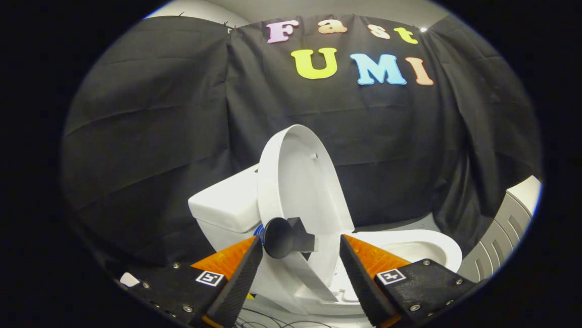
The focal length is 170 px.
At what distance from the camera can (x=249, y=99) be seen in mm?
968

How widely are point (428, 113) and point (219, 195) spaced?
1.347m

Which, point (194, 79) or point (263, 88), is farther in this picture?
point (263, 88)

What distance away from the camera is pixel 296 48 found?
0.950 m

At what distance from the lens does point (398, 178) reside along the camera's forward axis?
37.69 inches

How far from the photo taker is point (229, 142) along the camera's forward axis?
98.0 cm

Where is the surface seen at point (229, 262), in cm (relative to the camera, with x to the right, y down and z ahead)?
(-4.7, 8.2, 9.5)

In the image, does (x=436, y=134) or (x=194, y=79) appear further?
(x=436, y=134)

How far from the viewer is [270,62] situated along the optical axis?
36.84 inches

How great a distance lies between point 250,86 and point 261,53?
343 millimetres

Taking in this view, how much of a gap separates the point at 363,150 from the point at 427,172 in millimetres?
580

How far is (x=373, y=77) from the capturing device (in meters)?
0.887

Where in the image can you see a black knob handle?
[284, 237]

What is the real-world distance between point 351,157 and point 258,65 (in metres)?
0.966

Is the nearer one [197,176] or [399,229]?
[197,176]

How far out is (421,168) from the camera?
924 millimetres

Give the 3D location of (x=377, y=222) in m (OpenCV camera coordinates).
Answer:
(0.625, 0.491, 1.026)

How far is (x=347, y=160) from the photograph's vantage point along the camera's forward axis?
0.987 metres
